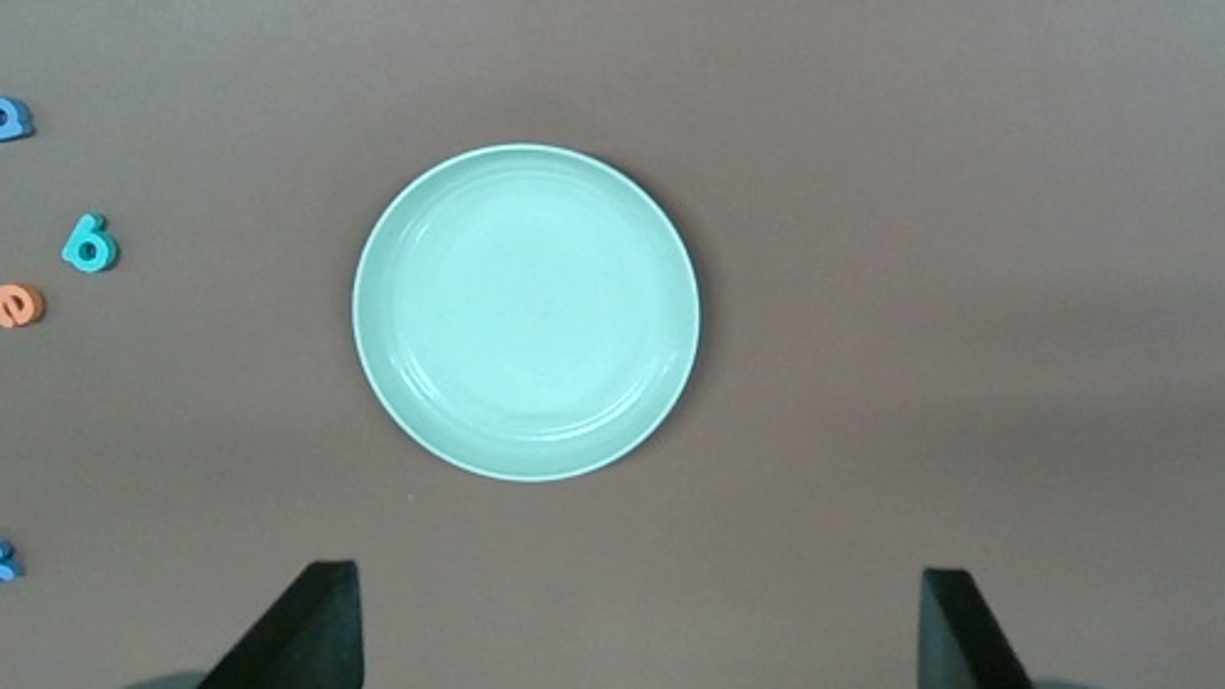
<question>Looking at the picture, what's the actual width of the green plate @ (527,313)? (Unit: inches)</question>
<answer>Close to 7.8 in.</answer>
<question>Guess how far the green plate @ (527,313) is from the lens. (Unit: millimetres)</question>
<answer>566 mm.</answer>
